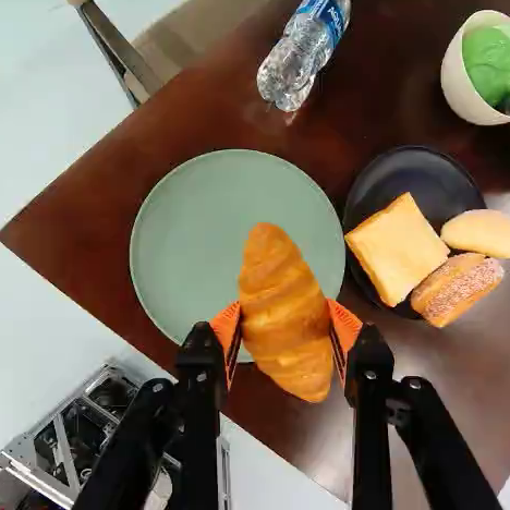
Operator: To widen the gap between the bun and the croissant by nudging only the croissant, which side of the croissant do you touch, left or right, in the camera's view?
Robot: right
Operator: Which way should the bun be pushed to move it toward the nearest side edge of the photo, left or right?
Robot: right
